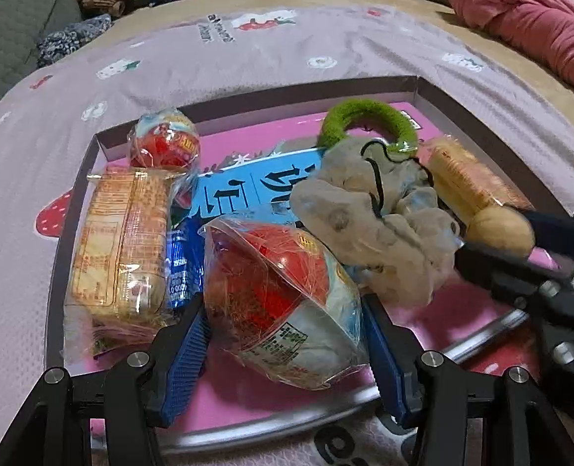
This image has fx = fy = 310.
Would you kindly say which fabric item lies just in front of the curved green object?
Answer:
A beige scrunchie lies just in front of the curved green object.
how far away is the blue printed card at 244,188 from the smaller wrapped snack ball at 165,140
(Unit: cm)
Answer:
About 6.1 cm.
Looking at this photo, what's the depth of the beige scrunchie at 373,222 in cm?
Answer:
About 10.1 cm.
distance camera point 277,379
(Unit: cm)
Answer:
About 9.8 cm.
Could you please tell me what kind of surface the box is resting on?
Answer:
A pale patterned cloth
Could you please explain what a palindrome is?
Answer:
A palindrome is a word or phrase that reads the same forwards and backwards, such as "level".
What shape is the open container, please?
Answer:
Rectangular with rounded corners
